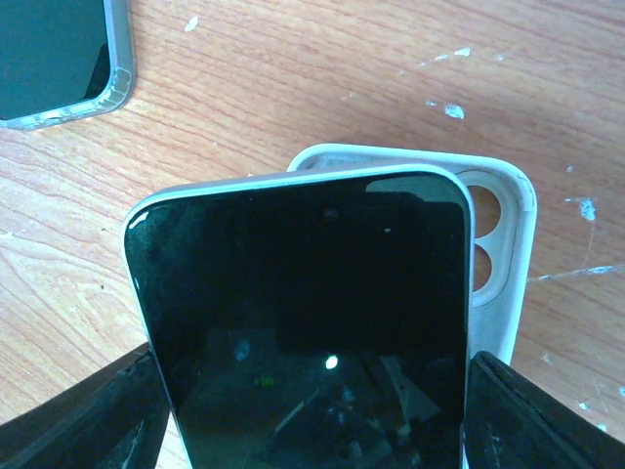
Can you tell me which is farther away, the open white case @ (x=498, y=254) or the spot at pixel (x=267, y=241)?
The open white case @ (x=498, y=254) is further away.
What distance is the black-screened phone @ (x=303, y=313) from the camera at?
Close to 83 millimeters.
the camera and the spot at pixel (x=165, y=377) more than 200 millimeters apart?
nope
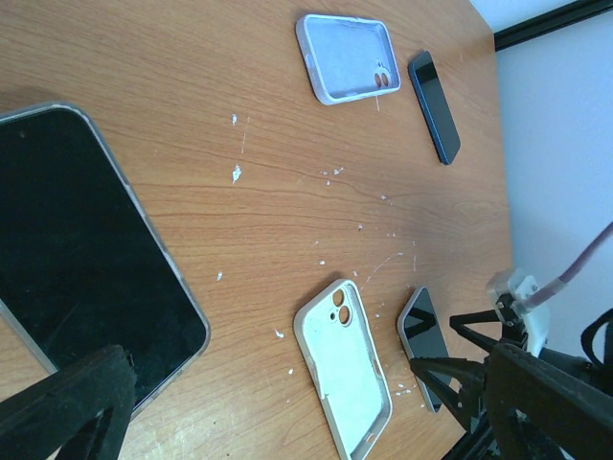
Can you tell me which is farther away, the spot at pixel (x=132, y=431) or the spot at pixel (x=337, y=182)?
The spot at pixel (x=337, y=182) is further away.
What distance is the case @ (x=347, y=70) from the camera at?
Close to 362 millimeters.
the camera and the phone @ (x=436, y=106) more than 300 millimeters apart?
yep
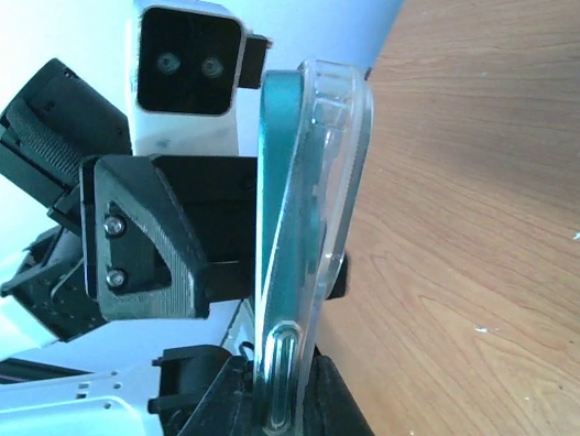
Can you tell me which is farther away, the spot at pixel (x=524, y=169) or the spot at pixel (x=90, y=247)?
The spot at pixel (x=524, y=169) is further away.
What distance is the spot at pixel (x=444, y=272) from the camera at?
Close to 337 millimeters.
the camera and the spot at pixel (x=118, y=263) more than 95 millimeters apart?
yep
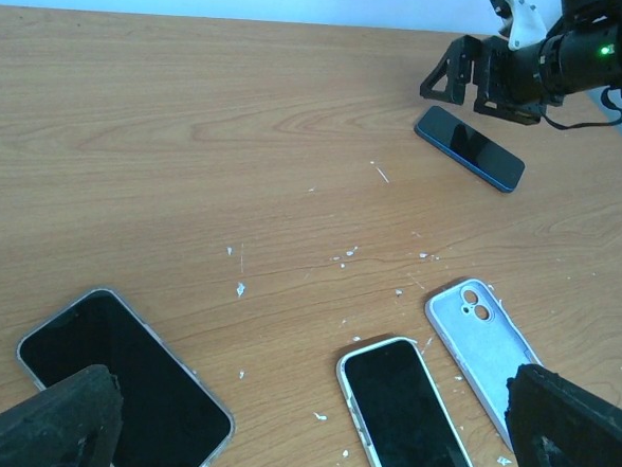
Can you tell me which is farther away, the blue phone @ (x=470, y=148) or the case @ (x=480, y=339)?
The blue phone is further away.
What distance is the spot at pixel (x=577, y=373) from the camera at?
Close to 404 millimeters.
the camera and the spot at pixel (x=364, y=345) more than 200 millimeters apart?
yep
